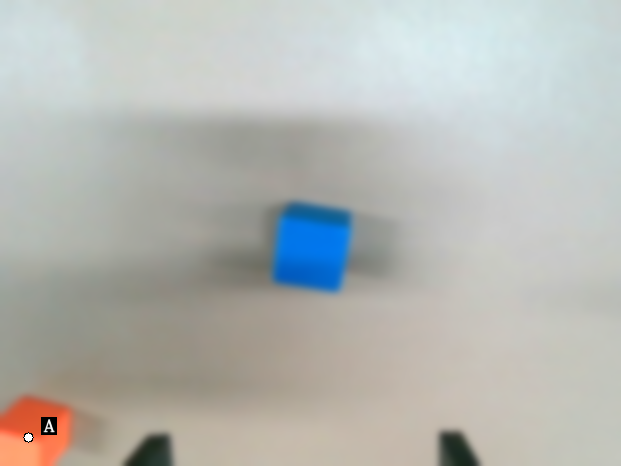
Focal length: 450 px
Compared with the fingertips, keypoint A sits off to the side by 265 mm to the left.
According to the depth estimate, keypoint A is 405 mm from the camera.
